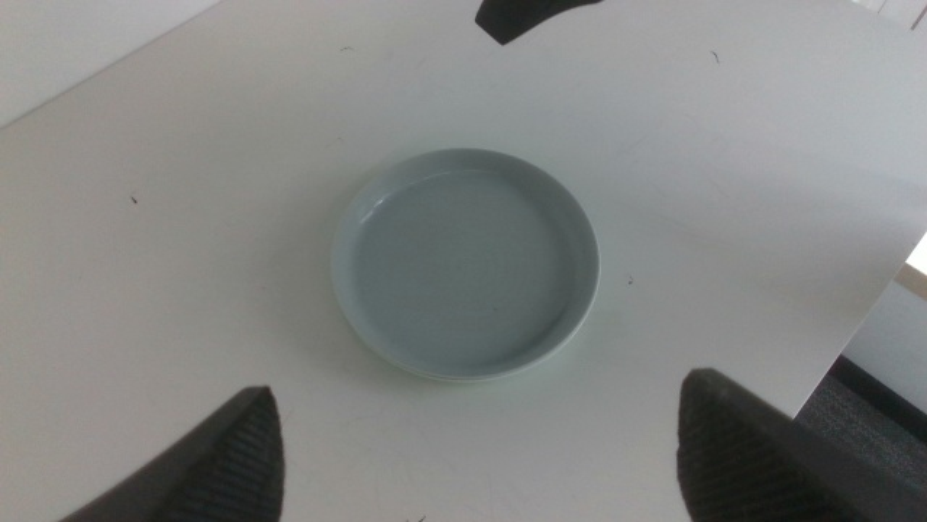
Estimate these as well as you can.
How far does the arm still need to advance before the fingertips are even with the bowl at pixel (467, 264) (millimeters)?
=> 353 mm.
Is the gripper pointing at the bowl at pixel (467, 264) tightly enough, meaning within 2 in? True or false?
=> False.
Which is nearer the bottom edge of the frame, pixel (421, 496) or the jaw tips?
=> Pixel (421, 496).
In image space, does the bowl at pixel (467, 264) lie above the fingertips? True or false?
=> True.
